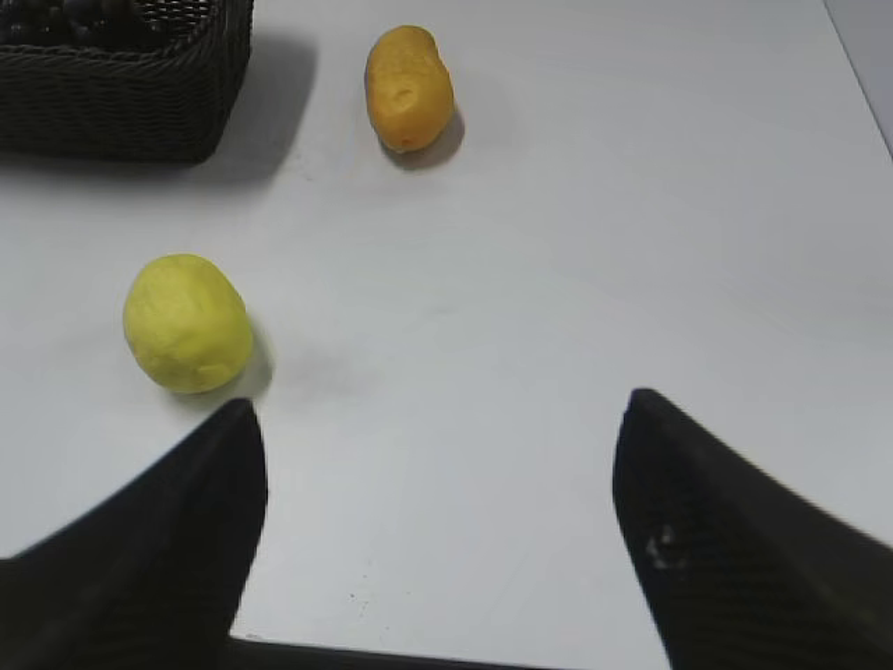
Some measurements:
> Printing this photo line by line beginning at the top, would the yellow fruit at (189, 323) start printing later than the orange fruit at (409, 87)?
yes
> Looking from the camera, where would a wedge on the orange fruit at (409, 87) stop it from drifting sideways into the yellow fruit at (189, 323), right or left?
left
> After trading the spots of the yellow fruit at (189, 323) and the orange fruit at (409, 87), which way would the orange fruit at (409, 87) have moved in the picture, right or left?
left
